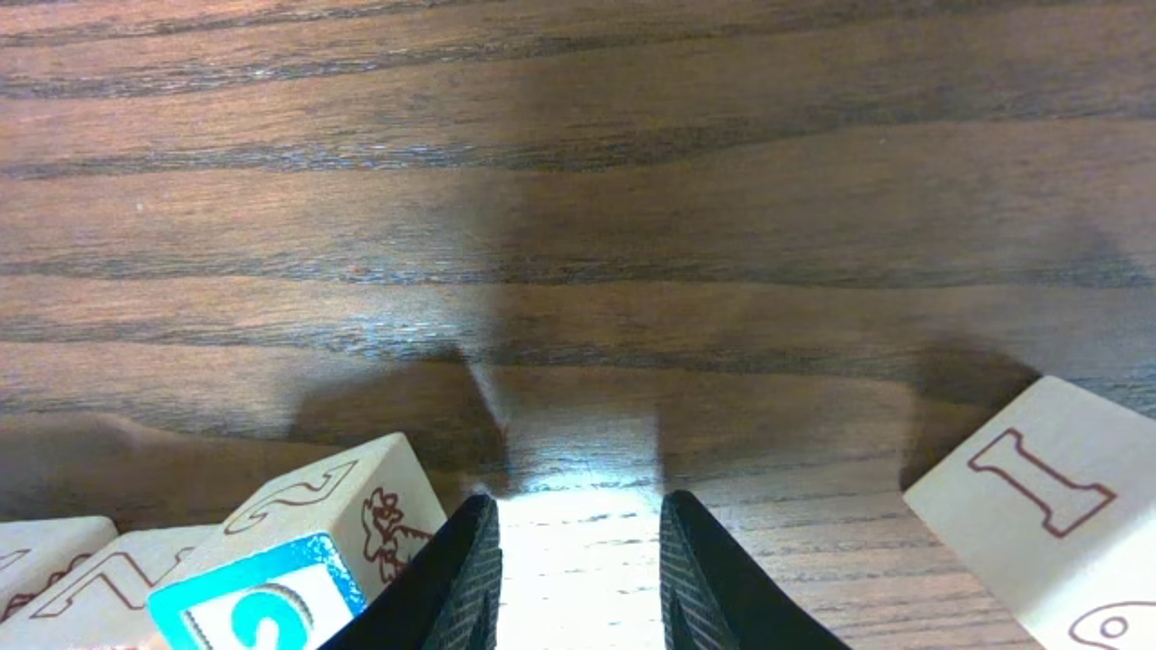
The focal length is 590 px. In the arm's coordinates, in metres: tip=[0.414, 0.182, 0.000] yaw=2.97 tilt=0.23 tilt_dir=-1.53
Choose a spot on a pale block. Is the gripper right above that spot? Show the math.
Pale block: at (46, 547)
Spot straight below the gripper: (574, 507)
Offset right in the image ≈ -0.092 m
Offset up in the image ≈ -0.006 m
Image right, in the arm's axes = (cos(yaw), sin(yaw)) = (cos(2.97), sin(2.97)) = (-0.985, 0.171)
Image up, in the arm's axes = (-sin(yaw), cos(yaw)) = (-0.171, -0.985)
Move = offset right · image right + offset up · image up = -0.092 · (-0.985, 0.171) + (-0.006) · (-0.171, -0.985) = (0.092, -0.010) m
Goal = tip + move = (0.414, 0.182) + (0.092, -0.010) = (0.506, 0.172) m
Length of the move = √(0.092² + (-0.010)²) = 0.093 m
Lined up (within 0.02 m)? 0.093 ≥ 0.02, so no
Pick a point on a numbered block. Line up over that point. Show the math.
Numbered block: at (1037, 497)
Spot straight below the gripper: (574, 507)
Offset right in the image ≈ 0.063 m
Offset up in the image ≈ 0.015 m
Image right, in the arm's axes = (cos(yaw), sin(yaw)) = (cos(2.97), sin(2.97)) = (-0.985, 0.171)
Image up, in the arm's axes = (-sin(yaw), cos(yaw)) = (-0.171, -0.985)
Move = offset right · image right + offset up · image up = 0.063 · (-0.985, 0.171) + 0.015 · (-0.171, -0.985) = (-0.065, -0.004) m
Goal = tip + move = (0.414, 0.182) + (-0.065, -0.004) = (0.349, 0.178) m
Length of the move = √((-0.065)² + (-0.004)²) = 0.065 m
Lined up already (within 0.02 m)? 0.065 ≥ 0.02, so no
